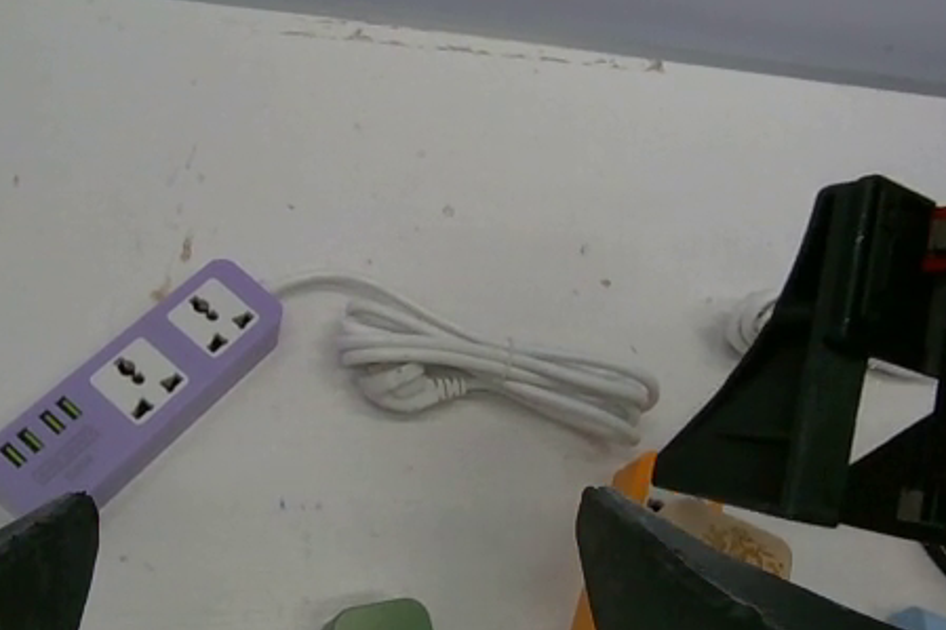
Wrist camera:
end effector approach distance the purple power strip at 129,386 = 168 millimetres.
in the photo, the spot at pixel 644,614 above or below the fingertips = Below.
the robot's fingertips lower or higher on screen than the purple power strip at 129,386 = Lower.
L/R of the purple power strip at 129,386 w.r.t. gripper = Left.
